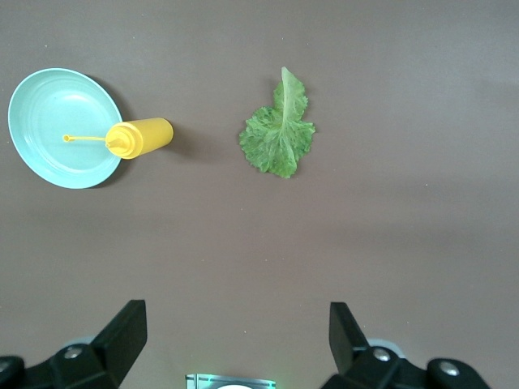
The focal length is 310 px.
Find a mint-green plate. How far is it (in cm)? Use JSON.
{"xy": [54, 103], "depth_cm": 52.7}
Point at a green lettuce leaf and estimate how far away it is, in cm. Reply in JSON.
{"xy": [276, 138], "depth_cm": 51.9}
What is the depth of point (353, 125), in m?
0.52
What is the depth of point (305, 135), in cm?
52.4
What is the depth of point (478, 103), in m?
0.50
